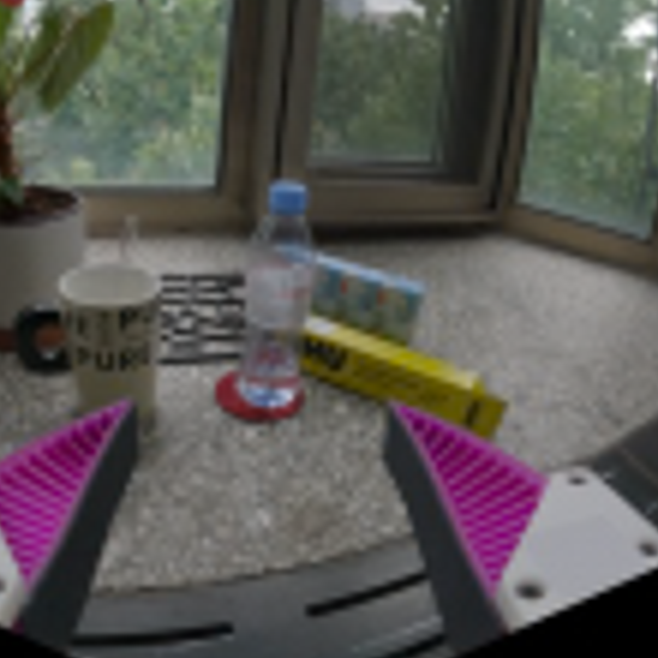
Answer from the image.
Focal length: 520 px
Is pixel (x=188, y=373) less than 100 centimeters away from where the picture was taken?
yes
